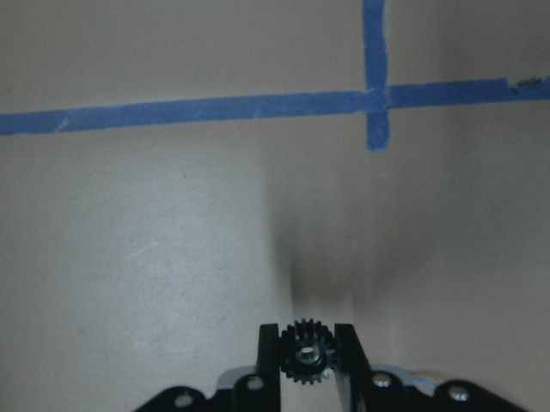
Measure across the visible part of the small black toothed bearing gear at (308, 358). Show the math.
Real size ≈ 2.1 cm
Edges: (308, 321), (308, 381)
Size in pixels = 381 − 321 = 60 px
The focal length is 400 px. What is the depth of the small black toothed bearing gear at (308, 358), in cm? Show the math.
Distance from the camera = focal length × real size / size in pixels = 400 × 2.1 / 60 = 14.0 cm
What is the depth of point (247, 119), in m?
0.173
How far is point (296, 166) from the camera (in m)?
0.175
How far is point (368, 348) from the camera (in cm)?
18.2
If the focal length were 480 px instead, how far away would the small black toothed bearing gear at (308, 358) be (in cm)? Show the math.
Distance from the camera = focal length × real size / size in pixels = 480 × 2.1 / 60 = 16.8 cm
